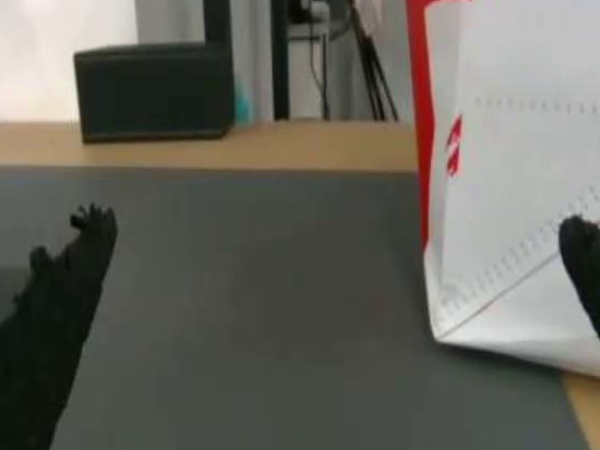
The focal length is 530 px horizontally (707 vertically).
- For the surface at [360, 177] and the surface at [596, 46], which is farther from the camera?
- The surface at [360, 177].
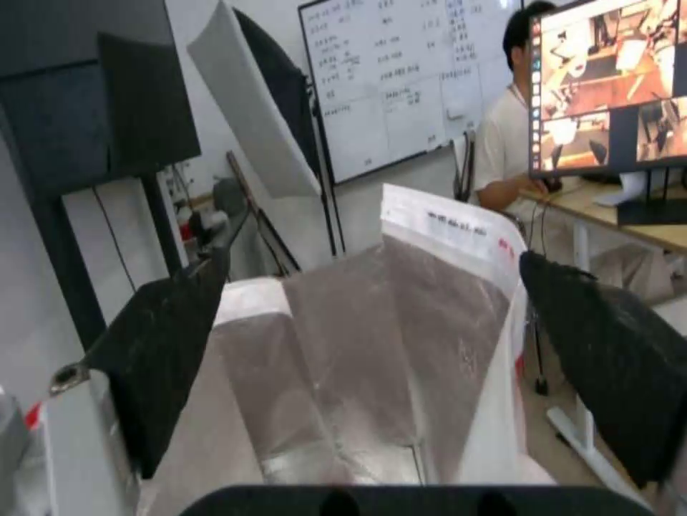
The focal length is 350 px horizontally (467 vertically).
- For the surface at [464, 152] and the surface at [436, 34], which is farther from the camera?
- The surface at [436, 34].
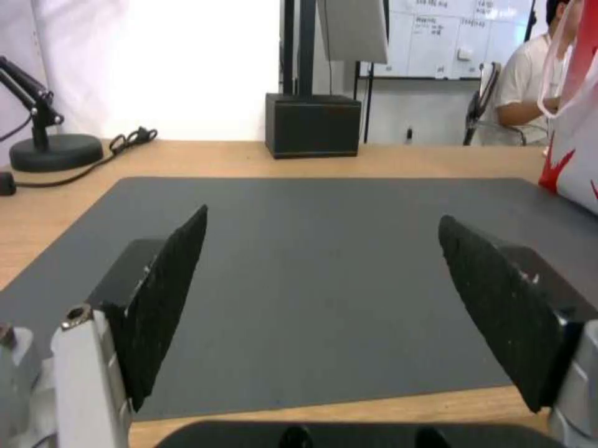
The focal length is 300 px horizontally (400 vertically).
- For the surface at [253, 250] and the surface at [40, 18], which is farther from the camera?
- The surface at [40, 18].
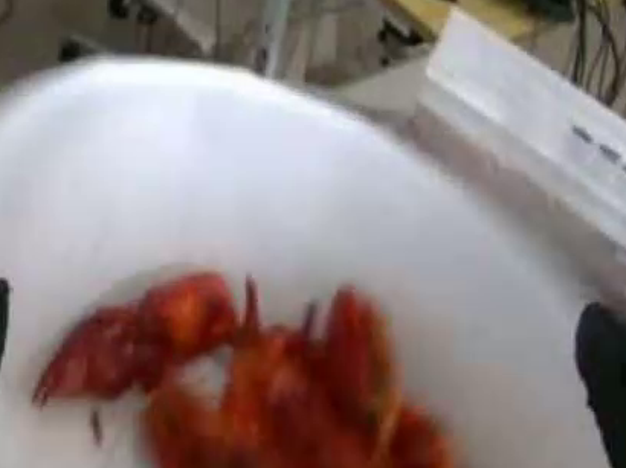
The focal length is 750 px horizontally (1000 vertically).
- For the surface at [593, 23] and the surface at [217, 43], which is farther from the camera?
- The surface at [217, 43].
